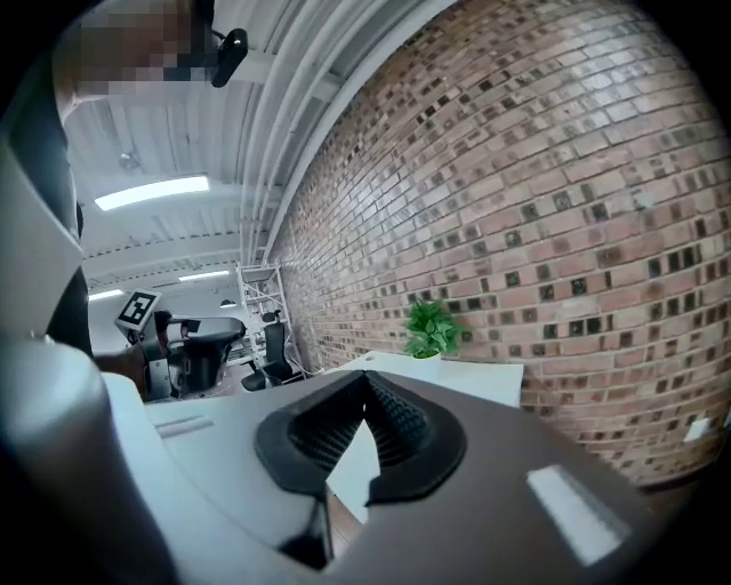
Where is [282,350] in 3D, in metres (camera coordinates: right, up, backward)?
(-0.989, -0.734, -1.876)

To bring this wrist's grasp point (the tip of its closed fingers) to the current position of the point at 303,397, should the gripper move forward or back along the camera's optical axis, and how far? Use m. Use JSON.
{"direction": "back", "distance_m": 0.034}

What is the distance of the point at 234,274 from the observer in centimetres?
364.7

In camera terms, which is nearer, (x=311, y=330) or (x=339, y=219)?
(x=339, y=219)

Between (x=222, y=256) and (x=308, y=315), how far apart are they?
10.869 ft

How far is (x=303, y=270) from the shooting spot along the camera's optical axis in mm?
1763

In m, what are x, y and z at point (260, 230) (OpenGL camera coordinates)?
(-2.185, 1.217, -3.183)

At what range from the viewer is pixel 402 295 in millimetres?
800

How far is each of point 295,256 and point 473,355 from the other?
6.335 ft

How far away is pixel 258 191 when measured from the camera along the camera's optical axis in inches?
65.28

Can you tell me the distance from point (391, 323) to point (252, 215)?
243.5cm

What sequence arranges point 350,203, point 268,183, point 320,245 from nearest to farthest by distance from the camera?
point 350,203
point 320,245
point 268,183

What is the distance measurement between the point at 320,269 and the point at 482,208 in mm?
1230

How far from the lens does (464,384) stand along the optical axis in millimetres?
474

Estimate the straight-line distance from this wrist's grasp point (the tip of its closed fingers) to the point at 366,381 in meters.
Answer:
0.011

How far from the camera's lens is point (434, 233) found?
623 millimetres

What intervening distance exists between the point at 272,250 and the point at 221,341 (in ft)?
10.537

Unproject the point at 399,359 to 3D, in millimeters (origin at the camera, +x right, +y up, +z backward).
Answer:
(167, -356, -823)

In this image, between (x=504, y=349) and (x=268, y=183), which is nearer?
(x=504, y=349)

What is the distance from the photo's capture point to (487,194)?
44.7cm

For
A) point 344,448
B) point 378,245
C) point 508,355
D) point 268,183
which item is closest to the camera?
point 344,448

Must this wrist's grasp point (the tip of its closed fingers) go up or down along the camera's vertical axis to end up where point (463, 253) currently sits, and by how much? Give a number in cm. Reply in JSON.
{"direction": "up", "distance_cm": 17.8}

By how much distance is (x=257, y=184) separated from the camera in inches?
61.13

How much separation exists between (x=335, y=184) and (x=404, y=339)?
1082 millimetres

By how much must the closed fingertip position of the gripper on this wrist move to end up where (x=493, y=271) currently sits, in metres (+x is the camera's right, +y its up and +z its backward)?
(0.420, 0.108, -0.375)

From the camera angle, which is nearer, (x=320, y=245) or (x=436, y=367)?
(x=436, y=367)

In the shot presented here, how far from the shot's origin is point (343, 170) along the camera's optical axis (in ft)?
3.218
